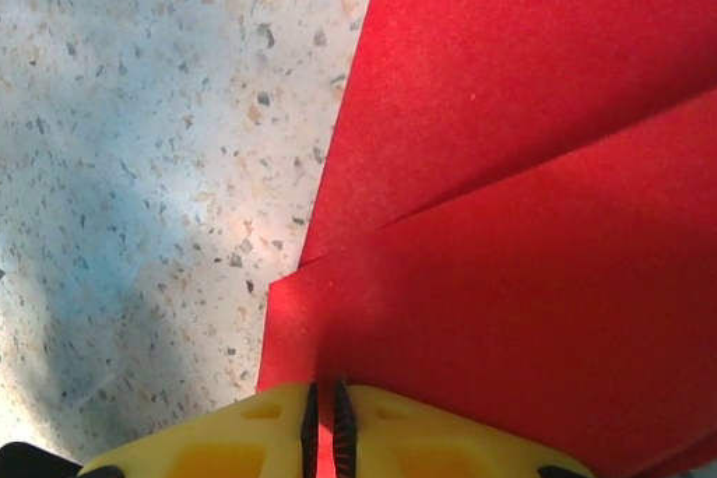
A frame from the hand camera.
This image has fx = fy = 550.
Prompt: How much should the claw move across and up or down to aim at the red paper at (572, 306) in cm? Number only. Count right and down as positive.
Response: (2.8, -3.4)

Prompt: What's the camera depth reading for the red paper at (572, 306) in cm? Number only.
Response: 6.3

